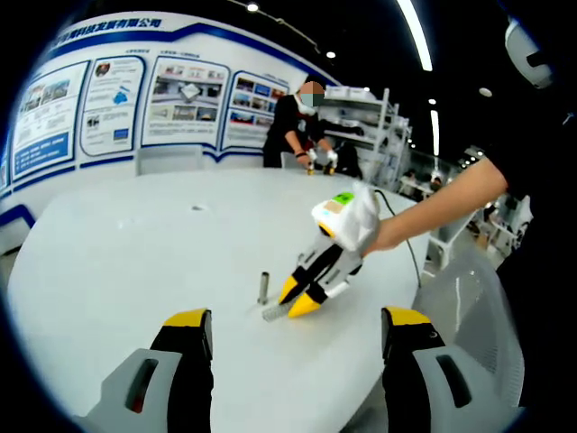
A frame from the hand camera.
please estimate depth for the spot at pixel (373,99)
2.19m

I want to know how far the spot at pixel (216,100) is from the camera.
1.82m

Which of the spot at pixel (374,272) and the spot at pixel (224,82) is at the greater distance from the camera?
The spot at pixel (224,82)

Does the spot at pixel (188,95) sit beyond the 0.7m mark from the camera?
Yes

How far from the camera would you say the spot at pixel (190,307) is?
0.23m

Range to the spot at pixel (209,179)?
0.86m

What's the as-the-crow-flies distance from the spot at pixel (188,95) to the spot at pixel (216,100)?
0.37m

